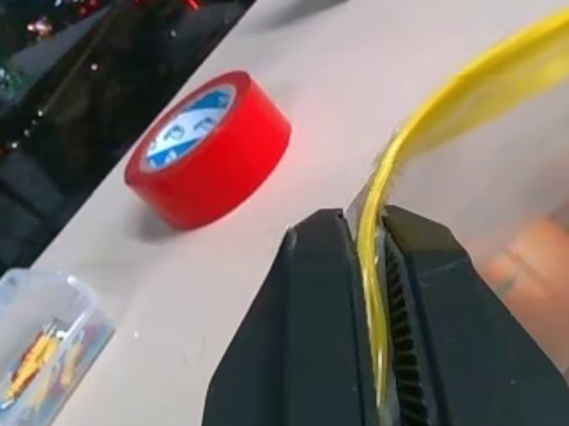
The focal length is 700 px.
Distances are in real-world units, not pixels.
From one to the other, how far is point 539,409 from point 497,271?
8.5 cm

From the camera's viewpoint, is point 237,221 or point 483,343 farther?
point 237,221

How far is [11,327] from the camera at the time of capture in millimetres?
473

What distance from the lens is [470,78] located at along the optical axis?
116mm

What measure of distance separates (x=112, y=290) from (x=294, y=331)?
15.94 inches

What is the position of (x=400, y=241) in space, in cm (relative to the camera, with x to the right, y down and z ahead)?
(1.4, 0.3, 8.4)

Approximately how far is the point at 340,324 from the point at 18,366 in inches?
16.23

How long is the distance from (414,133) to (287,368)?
0.056 metres

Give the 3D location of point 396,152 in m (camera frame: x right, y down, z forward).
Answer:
(0.016, -0.009, 0.102)

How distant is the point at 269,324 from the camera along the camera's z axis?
2.93 inches

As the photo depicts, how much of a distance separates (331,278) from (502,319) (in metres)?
0.018

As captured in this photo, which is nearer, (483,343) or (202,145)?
(483,343)

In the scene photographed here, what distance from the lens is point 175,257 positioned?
0.437m

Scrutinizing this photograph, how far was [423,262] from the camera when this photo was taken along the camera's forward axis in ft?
0.257

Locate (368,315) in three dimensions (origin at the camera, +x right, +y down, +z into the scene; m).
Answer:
(0.009, 0.010, 0.073)

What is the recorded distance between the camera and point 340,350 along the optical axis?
0.068 metres

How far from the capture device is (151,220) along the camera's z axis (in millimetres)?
501

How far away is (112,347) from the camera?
409 mm

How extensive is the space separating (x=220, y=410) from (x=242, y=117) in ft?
1.220

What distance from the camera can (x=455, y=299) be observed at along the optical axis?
0.240ft
